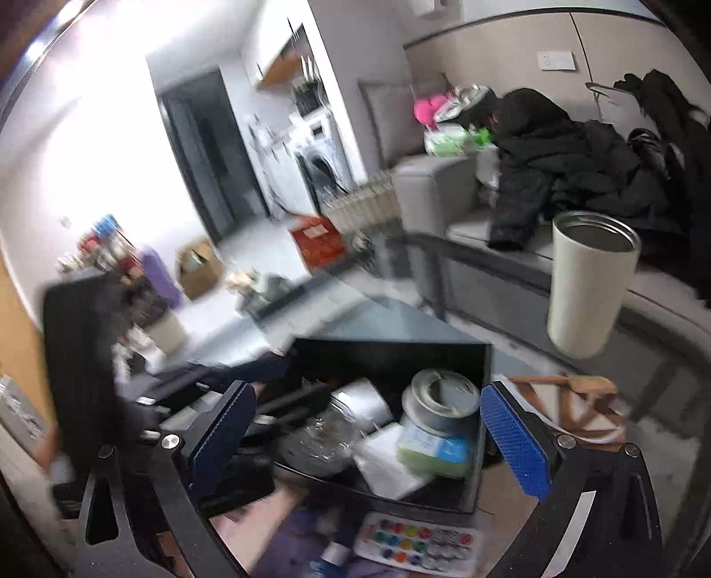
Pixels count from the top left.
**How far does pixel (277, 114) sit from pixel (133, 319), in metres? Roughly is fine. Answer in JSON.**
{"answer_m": 2.5}

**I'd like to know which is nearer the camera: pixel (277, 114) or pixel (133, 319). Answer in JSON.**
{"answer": "pixel (133, 319)"}

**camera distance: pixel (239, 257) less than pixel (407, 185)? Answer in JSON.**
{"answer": false}

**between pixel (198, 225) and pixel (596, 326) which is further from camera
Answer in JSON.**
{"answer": "pixel (198, 225)"}

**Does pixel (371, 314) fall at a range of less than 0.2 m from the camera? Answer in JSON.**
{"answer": false}

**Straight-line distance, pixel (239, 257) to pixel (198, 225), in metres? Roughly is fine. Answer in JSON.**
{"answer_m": 0.5}

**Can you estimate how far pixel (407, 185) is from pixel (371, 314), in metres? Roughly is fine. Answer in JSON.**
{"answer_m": 0.5}

